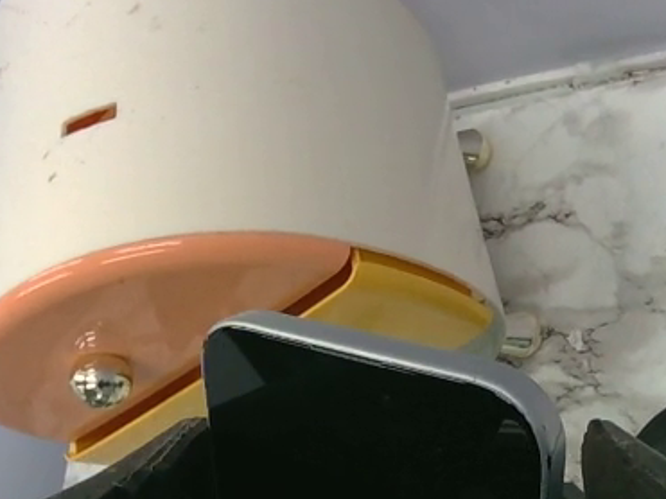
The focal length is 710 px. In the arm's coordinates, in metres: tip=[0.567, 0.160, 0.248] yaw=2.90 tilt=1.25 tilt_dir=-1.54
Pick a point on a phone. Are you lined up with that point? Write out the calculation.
Phone: pixel (392, 469)
Spot straight below the gripper: (403, 436)
Error right in the picture ≈ 0.021 m
Error up in the picture ≈ -0.011 m
Picture right, in the arm's axes = (cos(yaw), sin(yaw)) = (cos(2.90), sin(2.90)) = (-0.971, 0.239)
Picture up, in the arm's axes = (-sin(yaw), cos(yaw)) = (-0.239, -0.971)
Move = error right · picture right + error up · picture up = 0.021 · (-0.971, 0.239) + (-0.011) · (-0.239, -0.971) = (-0.018, 0.016) m
Goal = tip + move = (0.567, 0.160) + (-0.018, 0.016) = (0.549, 0.176) m
Distance to move = √((-0.018)² + 0.016²) = 0.024 m
Lined up (within 0.02 m)? 0.024 ≥ 0.02, so no
